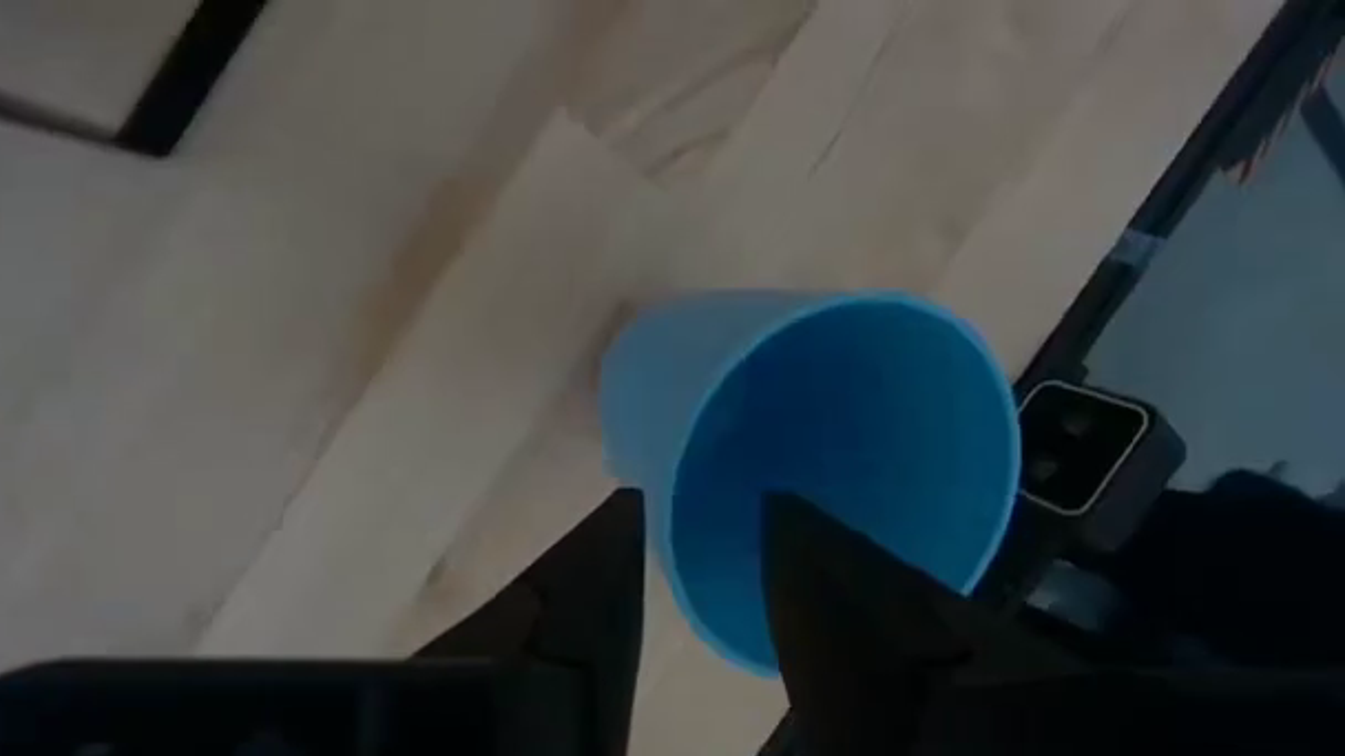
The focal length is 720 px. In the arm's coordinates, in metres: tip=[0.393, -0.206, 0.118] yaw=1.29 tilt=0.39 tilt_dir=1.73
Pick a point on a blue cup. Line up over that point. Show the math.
Blue cup: pixel (826, 396)
Going straight down, the gripper lands at: (540, 399)
Gap right in the picture ≈ 0.065 m
Gap up in the picture ≈ 0.006 m
Picture right, in the arm's axes = (cos(yaw), sin(yaw)) = (cos(1.29), sin(1.29)) = (0.277, 0.961)
Picture up, in the arm's axes = (-sin(yaw), cos(yaw)) = (-0.961, 0.277)
Move = gap right × picture right + gap up × picture up = 0.065 × (0.277, 0.961) + 0.006 × (-0.961, 0.277) = (0.012, 0.064) m
New position = tip + move = (0.393, -0.206) + (0.012, 0.064) = (0.405, -0.142) m
Length of the move = √(0.012² + 0.064²) = 0.065 m
Lined up before moving (within 0.02 m)? 0.065 ≥ 0.02, so no
